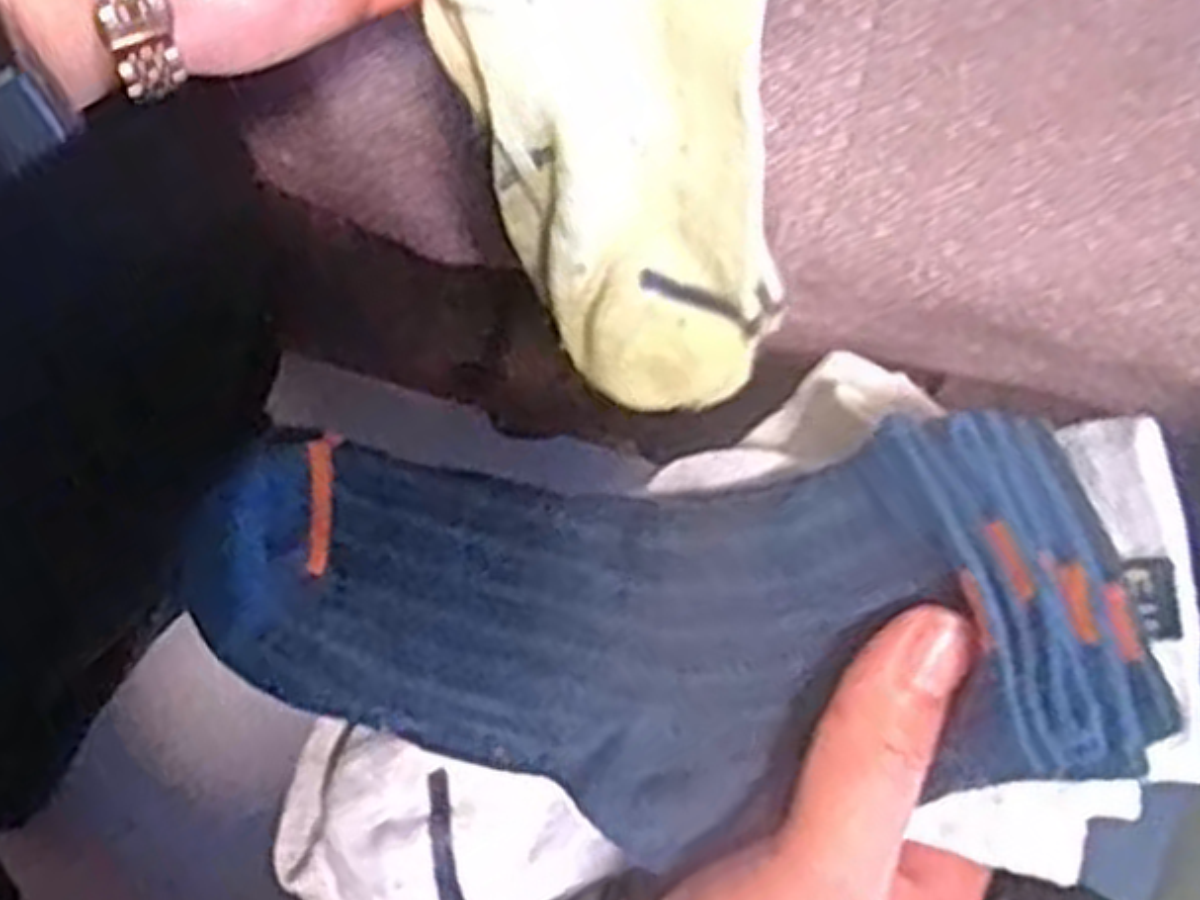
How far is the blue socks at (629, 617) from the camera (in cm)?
31.4
